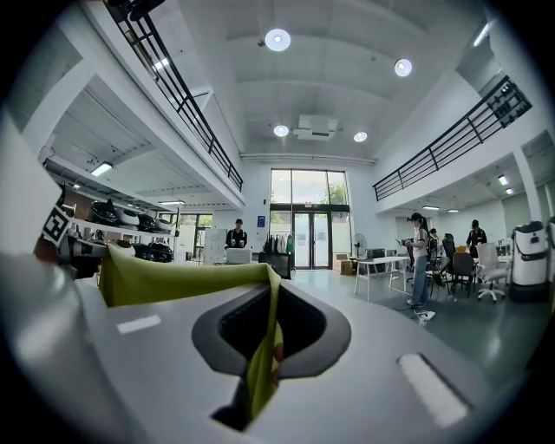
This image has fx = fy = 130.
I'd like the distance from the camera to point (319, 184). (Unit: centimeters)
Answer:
The depth is 550.0 centimeters.
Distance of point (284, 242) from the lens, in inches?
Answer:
Close to 186.9 inches.
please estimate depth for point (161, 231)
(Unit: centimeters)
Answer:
Estimated at 154.6 centimeters.
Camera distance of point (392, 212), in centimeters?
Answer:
Its depth is about 481.3 centimeters.
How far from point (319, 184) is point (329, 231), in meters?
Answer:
~2.054 meters
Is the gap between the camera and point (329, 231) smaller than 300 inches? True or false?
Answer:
True.
